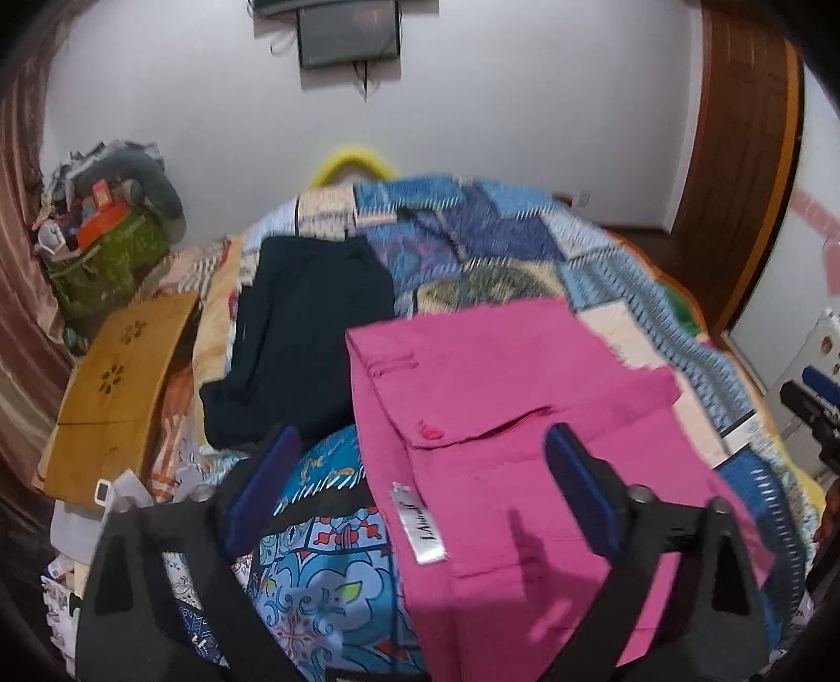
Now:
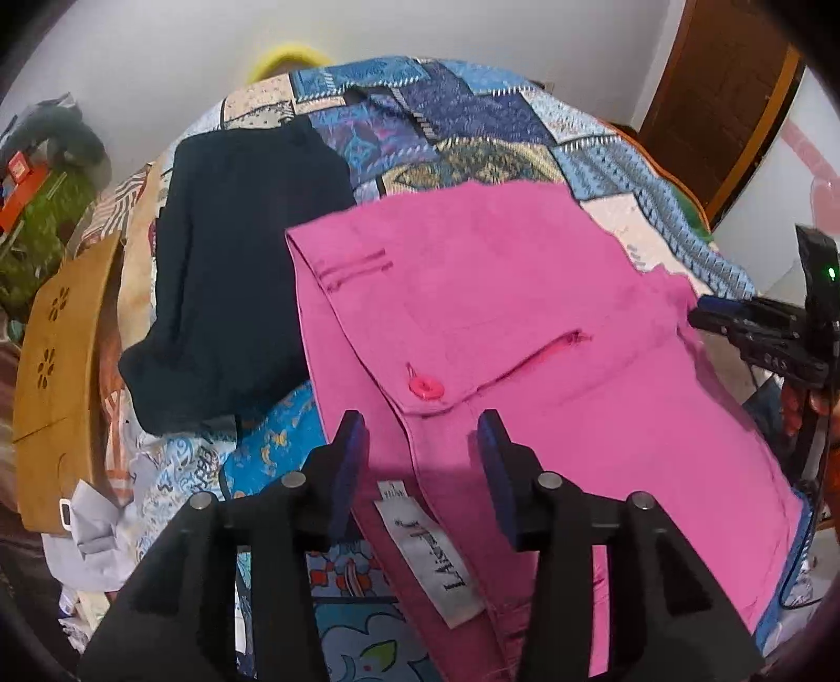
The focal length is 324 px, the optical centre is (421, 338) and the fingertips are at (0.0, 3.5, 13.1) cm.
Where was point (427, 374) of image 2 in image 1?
[434, 426]
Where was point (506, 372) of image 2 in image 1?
[490, 429]
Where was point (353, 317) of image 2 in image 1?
[388, 393]
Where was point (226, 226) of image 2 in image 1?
[299, 315]
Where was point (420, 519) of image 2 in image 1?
[415, 503]
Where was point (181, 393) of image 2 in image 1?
[248, 422]
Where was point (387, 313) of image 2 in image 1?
[411, 392]
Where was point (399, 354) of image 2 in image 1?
[417, 415]
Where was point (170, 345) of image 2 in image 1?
[244, 388]
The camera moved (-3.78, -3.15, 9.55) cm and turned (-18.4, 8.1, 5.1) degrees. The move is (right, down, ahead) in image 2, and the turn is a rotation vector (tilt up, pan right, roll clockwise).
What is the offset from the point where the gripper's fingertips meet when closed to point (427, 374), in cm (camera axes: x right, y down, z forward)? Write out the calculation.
Match in image 1: (434, 426)
Lens distortion: small
With the camera's turn undone = (434, 426) rotated by (18.4, -8.1, -5.1) degrees = (391, 321)
Disparity in y = 321 - 374 = -53 px
Pixels from centre = 321 - 338 = -17 px
Depth = (focal length * move down - pixels from centre * move ahead) / disparity = (324 * (-3.15) - (-17) * 9.55) / (-53) = (-1020.6 - (-162.35)) / (-53) = -858.25 / (-53) = 16.2 cm
Right of the camera = (x - centre x) * depth / focal length = (427 - 421) * 16.2 / 324 = 0.3 cm
Down from the camera = (y - centre y) * depth / focal length = (374 - 338) * 16.2 / 324 = 1.8 cm
From the fingertips = (right, down, depth) - fingertips = (0.3, 1.8, 16.2) - (0.0, 3.5, 13.1) = (0.3, -1.7, 3.1) cm
Between the fingers? no
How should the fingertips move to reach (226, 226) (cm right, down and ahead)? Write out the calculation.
Match in image 1: (299, 315)
Lens distortion: too large to triangulate
Estimated depth ~ 24.7 cm
Right of the camera ~ -18.1 cm
Down from the camera ~ -10.4 cm
From the fingertips = (right, down, depth) - fingertips = (-18.1, -10.4, 24.7) - (0.0, 3.5, 13.1) = (-18.1, -13.9, 11.6) cm
Between the fingers? no
